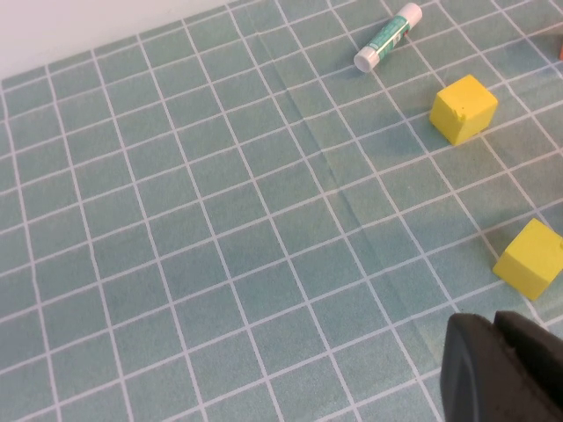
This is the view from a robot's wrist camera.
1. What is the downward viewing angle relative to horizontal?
About 60 degrees
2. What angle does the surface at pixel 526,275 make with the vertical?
About 1 degree
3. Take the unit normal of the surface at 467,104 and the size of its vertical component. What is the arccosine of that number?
About 3 degrees
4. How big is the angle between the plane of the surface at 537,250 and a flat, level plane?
About 1 degree
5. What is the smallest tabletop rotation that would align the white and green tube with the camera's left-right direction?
About 47 degrees
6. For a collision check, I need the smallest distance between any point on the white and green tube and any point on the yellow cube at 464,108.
About 7.4 centimeters
